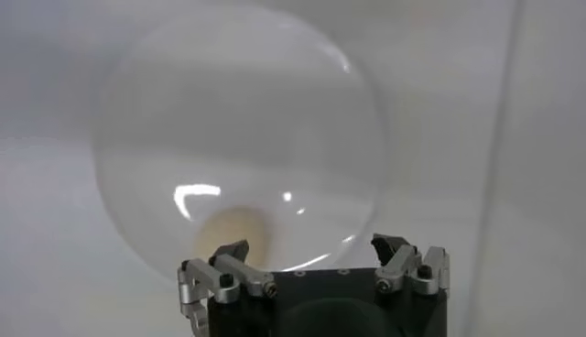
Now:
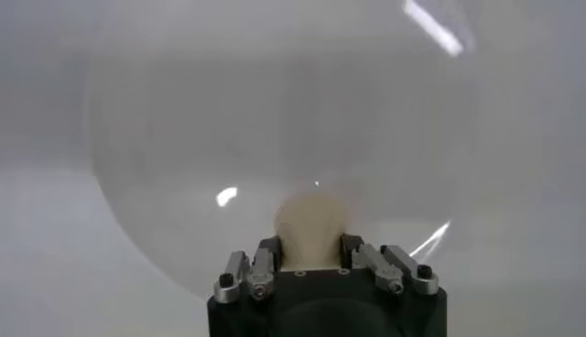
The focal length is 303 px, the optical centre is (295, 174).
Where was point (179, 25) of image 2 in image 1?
[165, 74]
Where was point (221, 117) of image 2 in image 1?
[188, 142]
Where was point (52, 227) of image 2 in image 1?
[53, 208]
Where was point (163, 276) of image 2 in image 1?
[132, 253]
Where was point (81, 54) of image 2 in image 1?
[91, 86]
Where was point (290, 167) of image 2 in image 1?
[236, 183]
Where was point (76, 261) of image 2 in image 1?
[68, 235]
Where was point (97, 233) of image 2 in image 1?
[86, 215]
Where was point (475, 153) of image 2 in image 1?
[377, 188]
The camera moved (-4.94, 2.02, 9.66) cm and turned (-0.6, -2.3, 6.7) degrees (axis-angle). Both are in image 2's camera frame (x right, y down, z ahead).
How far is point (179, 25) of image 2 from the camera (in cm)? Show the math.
Match in image 1: (165, 74)
Lens distortion: small
With the camera's turn undone = (165, 74) rotated by (0.6, 2.3, -6.7) degrees = (168, 87)
Parallax in y = 87 - 25 = 62 px
Pixels from centre = 87 - 174 = -87 px
Depth = (focal length * move down - pixels from centre * move ahead) / parallax = (303 * 2.02 - (-87) * 9.66) / 62 = (612.06 - (-840.42)) / 62 = 1452.48 / 62 = 23.4 cm
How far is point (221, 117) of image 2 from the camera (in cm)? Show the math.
Match in image 1: (188, 142)
Lens distortion: small
With the camera's turn undone = (188, 142) rotated by (0.6, 2.3, -6.7) degrees = (198, 151)
Parallax in y = 151 - 117 = 34 px
Pixels from centre = 151 - 174 = -23 px
Depth = (focal length * move down - pixels from centre * move ahead) / parallax = (303 * 2.02 - (-23) * 9.66) / 34 = (612.06 - (-222.18)) / 34 = 834.24 / 34 = 24.5 cm
